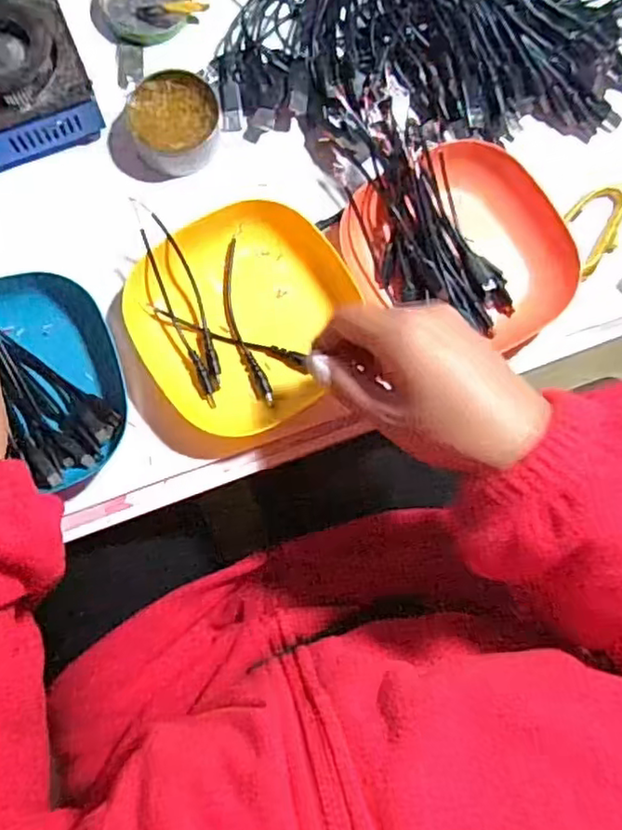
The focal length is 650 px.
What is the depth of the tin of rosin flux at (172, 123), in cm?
44.7
